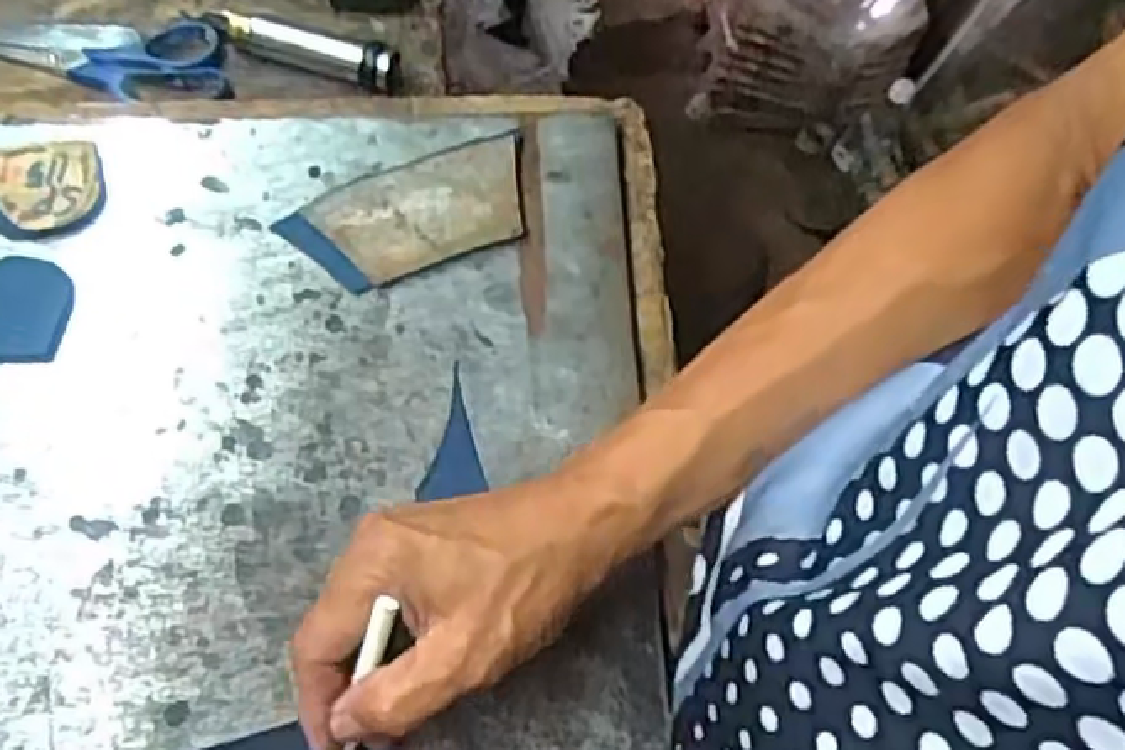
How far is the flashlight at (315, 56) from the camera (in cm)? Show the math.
Edges: (208, 21), (399, 65)
Real span ≈ 11.7 cm
Span in pixels = sqrt((399 - 208)^2 + (65 - 21)^2) = 196 px
Focal length ≈ 1090 px
Distance from the camera = focal length * real span / span in pixels = 1090 * 11.7 / 196 = 65.1 cm
